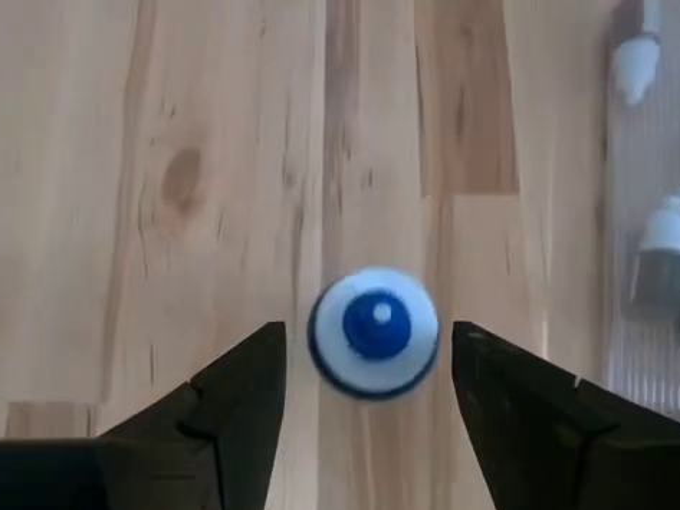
the small bottle seen at (664, 263) lateral position vs fingertips: right 4.7 inches
the small bottle seen at (664, 263) forward separation from the gripper tips along the tool axis: 2.8 inches
